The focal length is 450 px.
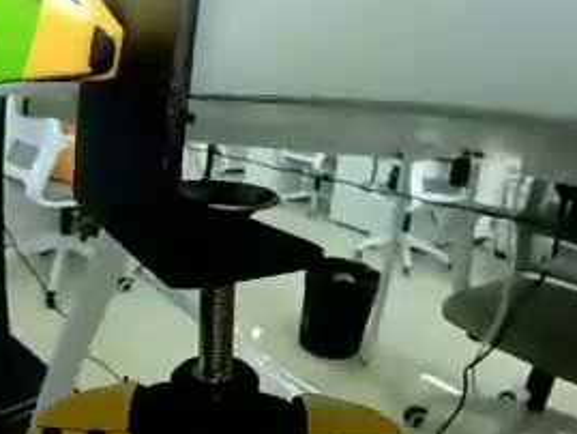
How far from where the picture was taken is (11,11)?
2.08 inches

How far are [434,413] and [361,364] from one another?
336 millimetres

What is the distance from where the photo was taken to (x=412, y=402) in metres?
1.231

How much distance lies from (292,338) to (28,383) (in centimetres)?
92.8

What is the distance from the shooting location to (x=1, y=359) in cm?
91.7

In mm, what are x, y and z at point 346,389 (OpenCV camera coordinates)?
(183, 519, 1288)

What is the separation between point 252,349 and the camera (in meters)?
1.454

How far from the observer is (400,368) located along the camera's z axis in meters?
1.435

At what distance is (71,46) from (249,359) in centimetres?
140.7

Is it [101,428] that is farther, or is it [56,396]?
[56,396]

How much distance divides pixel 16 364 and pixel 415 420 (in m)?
1.043

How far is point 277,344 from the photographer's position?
4.950 ft

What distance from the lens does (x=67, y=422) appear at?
0.266 ft

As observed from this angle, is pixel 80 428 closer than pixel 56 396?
Yes

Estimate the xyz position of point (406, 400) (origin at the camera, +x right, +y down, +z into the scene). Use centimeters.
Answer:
(36.2, 54.9, 124.7)

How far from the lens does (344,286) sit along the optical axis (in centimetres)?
144.6

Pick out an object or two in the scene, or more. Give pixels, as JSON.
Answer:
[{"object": "black clamp fixture", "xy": [166, 114]}]
